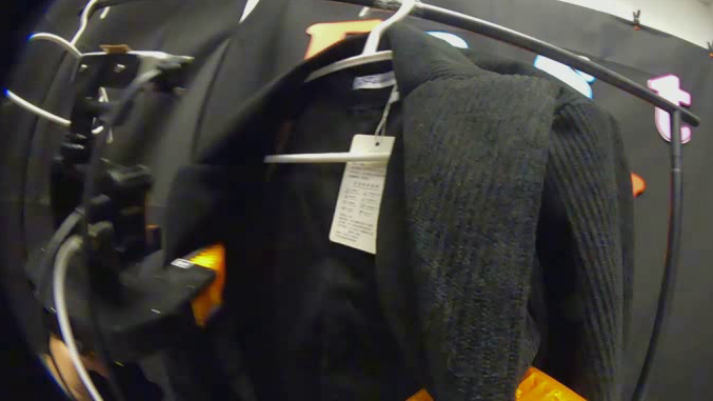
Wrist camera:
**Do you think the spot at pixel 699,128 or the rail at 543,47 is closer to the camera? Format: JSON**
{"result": "rail at 543,47"}

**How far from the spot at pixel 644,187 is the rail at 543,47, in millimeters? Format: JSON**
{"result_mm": 749}

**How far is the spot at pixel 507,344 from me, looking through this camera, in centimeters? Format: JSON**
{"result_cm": 7.4}

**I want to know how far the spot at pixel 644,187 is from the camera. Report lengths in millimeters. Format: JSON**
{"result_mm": 696}

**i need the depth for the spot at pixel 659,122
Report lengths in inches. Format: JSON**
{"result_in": 27.0}

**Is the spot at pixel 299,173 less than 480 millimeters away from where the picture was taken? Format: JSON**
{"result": true}

